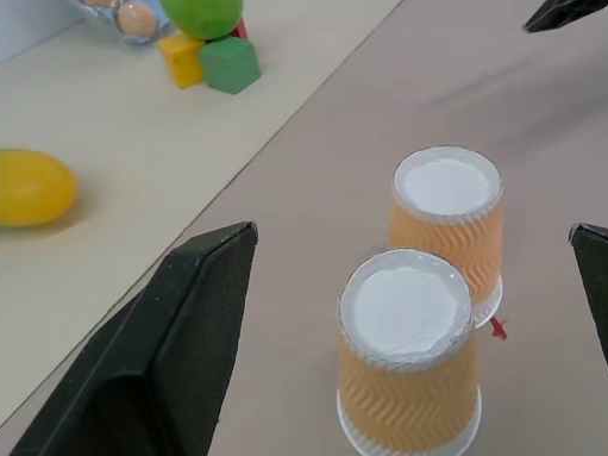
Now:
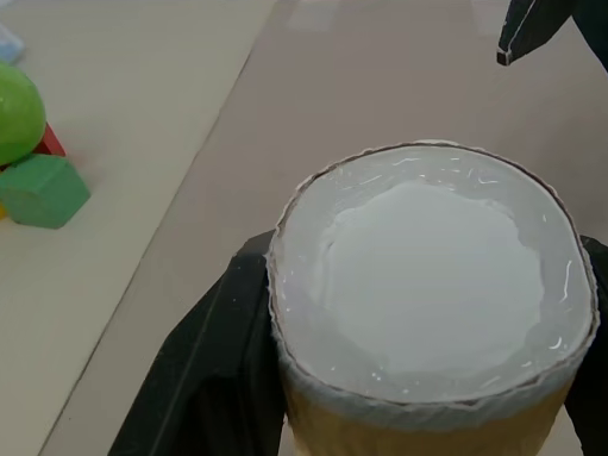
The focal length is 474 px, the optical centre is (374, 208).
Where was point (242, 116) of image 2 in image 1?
[388, 38]
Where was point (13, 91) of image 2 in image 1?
out of view
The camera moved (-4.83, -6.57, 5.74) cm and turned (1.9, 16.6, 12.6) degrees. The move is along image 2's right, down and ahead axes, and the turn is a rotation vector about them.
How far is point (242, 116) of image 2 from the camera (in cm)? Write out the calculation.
Match in image 1: (388, 38)
Lens distortion: small
Without the rotation = (388, 38) rotated by (-1.9, -16.6, -12.6) degrees = (212, 65)
Parallax in y = 65 − 116 = -51 px
Pixels from centre = 65 − 208 = -143 px
Depth = (focal length × move down − pixels from centre × move ahead) / parallax = (474 × (-6.57) − (-143) × 5.74) / (-51) = (-3114.18 − (-820.82)) / (-51) = -2293.36 / (-51) = 45.0 cm
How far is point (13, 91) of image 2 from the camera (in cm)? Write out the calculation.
Match in image 1: out of view, so can't triangulate
Depth ≈ 32.2 cm
